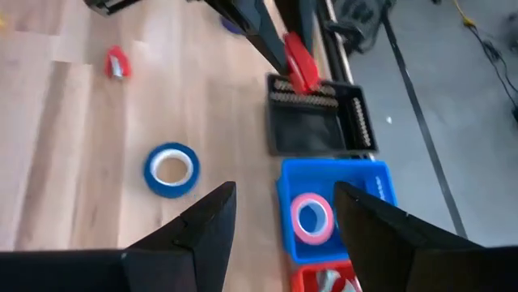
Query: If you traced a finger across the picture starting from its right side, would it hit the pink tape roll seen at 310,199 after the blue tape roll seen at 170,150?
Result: No
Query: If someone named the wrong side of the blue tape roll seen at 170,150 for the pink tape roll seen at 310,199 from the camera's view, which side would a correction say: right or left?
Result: Right
